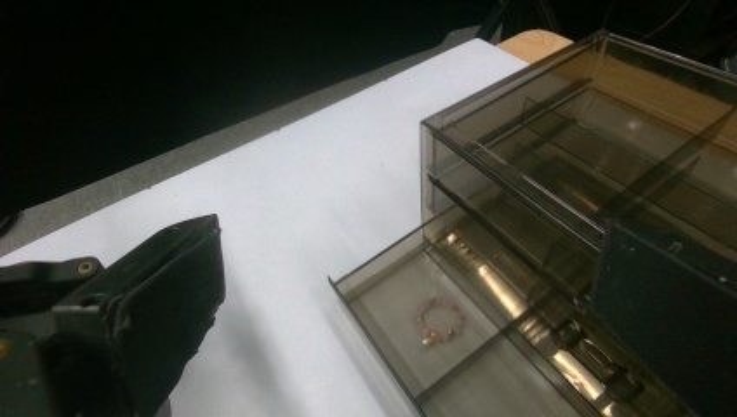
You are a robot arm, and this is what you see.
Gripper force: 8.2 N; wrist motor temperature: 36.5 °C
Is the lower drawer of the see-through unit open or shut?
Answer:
The lower drawer is open.
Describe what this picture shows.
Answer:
A robot gripper is beside a smoky see-through drawer unit on a white table, with a pink beaded bracelet in its pulled-out lower drawer.
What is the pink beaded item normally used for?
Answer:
It is normally worn around the wrist as jewelry.
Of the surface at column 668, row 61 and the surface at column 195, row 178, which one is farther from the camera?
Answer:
the surface at column 195, row 178
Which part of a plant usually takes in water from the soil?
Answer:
The roots usually take in water from the soil.
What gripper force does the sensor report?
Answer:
The gripper force is 8.2 N.
